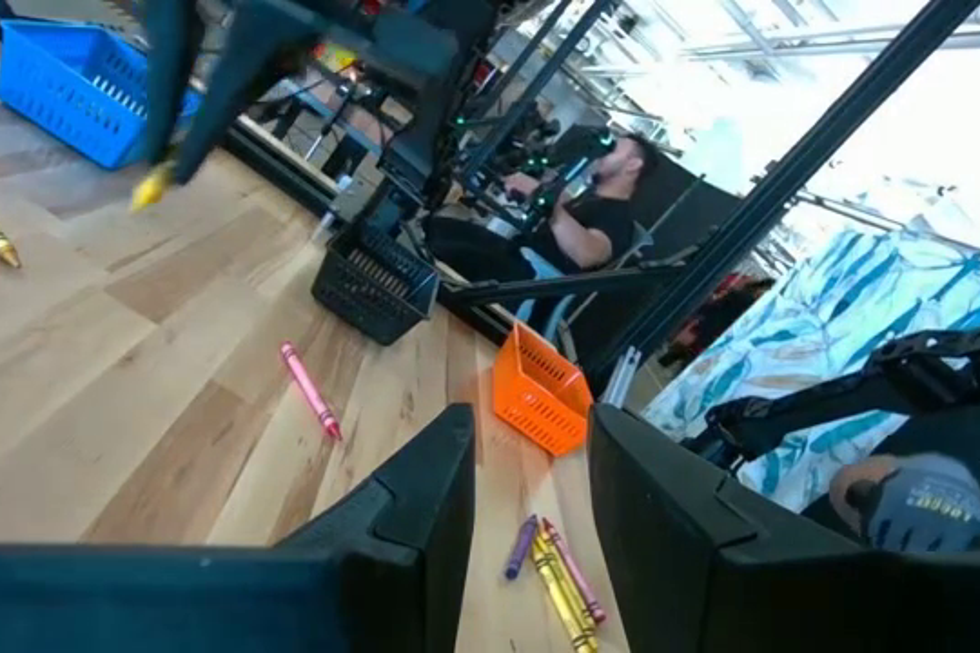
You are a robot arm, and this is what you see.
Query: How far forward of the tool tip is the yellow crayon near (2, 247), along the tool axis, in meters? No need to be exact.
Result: approximately 0.22 m
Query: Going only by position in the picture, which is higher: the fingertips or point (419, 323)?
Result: point (419, 323)
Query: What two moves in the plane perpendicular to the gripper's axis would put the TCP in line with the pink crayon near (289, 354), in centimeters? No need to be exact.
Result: 16 cm to the left and 11 cm down
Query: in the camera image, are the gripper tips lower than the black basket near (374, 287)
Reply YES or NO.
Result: YES
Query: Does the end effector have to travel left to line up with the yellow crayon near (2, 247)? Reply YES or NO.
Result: YES
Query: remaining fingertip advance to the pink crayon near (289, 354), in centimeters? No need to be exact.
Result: approximately 31 cm
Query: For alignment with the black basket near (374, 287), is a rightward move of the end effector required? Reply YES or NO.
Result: NO
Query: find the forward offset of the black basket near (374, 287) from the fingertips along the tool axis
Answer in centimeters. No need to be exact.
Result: approximately 41 cm
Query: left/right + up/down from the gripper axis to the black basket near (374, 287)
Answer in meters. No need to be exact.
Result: 0.11 m to the left and 0.09 m down
